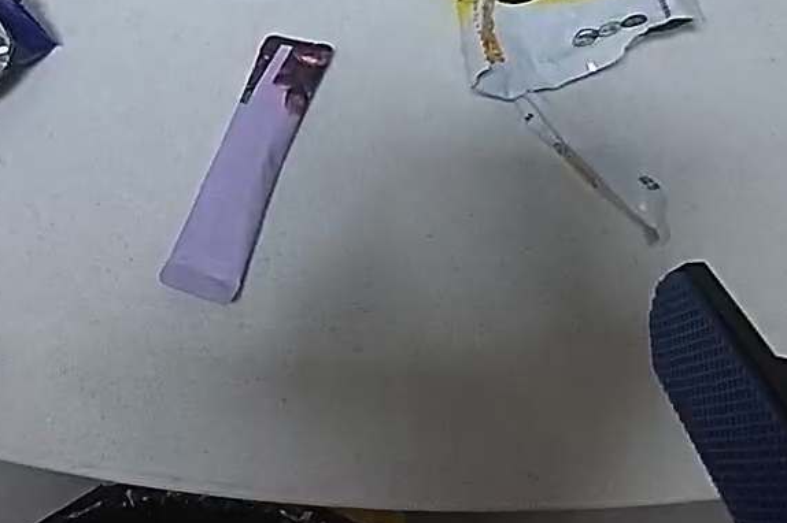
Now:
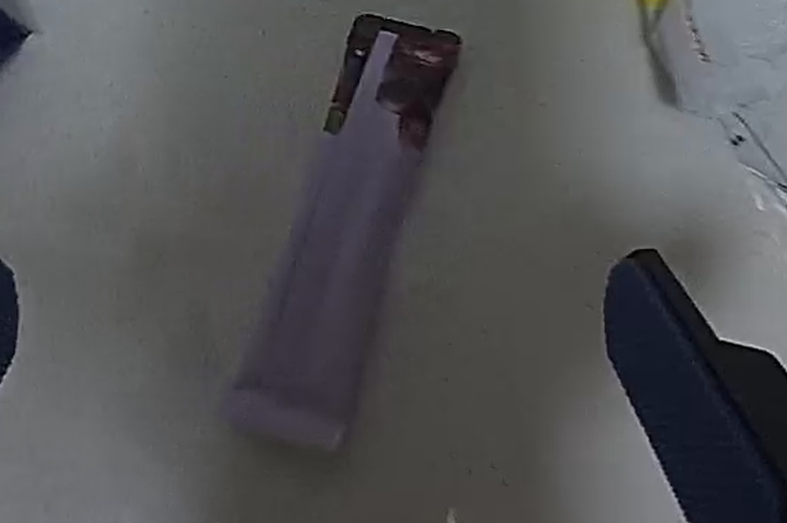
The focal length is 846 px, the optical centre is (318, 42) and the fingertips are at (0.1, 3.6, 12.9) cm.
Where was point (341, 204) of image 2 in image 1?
[245, 148]
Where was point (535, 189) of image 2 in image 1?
[380, 144]
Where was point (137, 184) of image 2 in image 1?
[118, 139]
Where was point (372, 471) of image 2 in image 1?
[255, 317]
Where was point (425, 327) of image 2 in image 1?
[296, 226]
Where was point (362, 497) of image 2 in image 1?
[249, 333]
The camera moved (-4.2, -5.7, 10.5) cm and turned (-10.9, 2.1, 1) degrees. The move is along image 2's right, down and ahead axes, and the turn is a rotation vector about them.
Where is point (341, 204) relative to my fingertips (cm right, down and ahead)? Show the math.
Match in image 1: (245, 148)
Lens distortion: small
Without the rotation = (245, 148) rotated by (10.9, -2.1, -1) degrees = (215, -12)
Shift in y = -12 − 204 = -216 px
Pixels from centre = -12 − 42 = -54 px
Depth = (focal length × move down − pixels from centre × move ahead) / shift = (846 × (-5.7) − (-54) × 10.5) / (-216) = (-4822.2 − (-567)) / (-216) = -4255.2 / (-216) = 19.7 cm
Right of the camera = (x − centre x) × depth / focal length = (341 − 318) × 19.7 / 846 = 0.5 cm
Down from the camera = (y − centre y) × depth / focal length = (204 − 42) × 19.7 / 846 = 3.8 cm
Offset = (right, down, depth) − fingertips = (0.5, 3.8, 19.7) − (0.1, 3.6, 12.9) = (0.4, 0.2, 6.8) cm
Between the fingers? no
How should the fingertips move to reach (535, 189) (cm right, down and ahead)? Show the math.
Match in image 1: (380, 144)
Lens distortion: small
Without the rotation = (380, 144) rotated by (10.9, -2.1, -1) degrees = (349, -18)
Shift in y = -18 − 189 = -207 px
Pixels from centre = -18 − 42 = -60 px
Depth = (focal length × move down − pixels from centre × move ahead) / shift = (846 × (-5.7) − (-60) × 10.5) / (-207) = (-4822.2 − (-630)) / (-207) = -4192.2 / (-207) = 20.3 cm
Right of the camera ≈ 5.4 cm
Down from the camera ≈ 3.6 cm
Offset = (right, down, depth) − fingertips = (5.4, 3.6, 20.3) − (0.1, 3.6, 12.9) = (5.3, 0.0, 7.4) cm
Between the fingers? no
